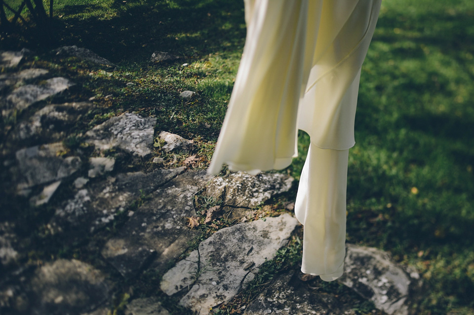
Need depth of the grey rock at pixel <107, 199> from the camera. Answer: 1.47 meters
